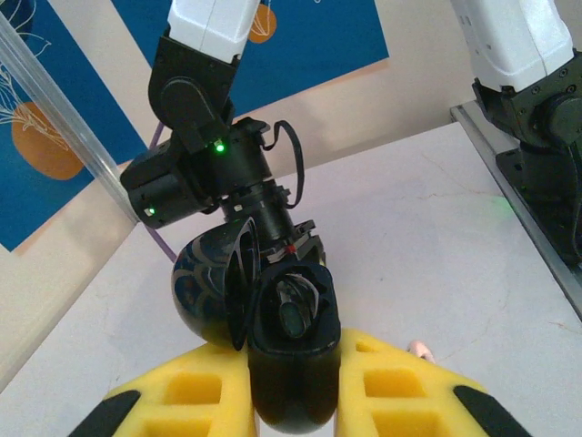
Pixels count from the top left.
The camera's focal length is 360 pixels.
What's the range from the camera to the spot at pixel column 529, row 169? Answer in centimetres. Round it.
It's roughly 36 cm from the lens.
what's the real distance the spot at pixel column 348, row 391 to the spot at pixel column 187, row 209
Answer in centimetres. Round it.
About 29 cm, straight-line.
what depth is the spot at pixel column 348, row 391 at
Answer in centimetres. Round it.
Close to 6 cm.
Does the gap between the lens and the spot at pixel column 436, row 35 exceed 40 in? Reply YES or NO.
NO.
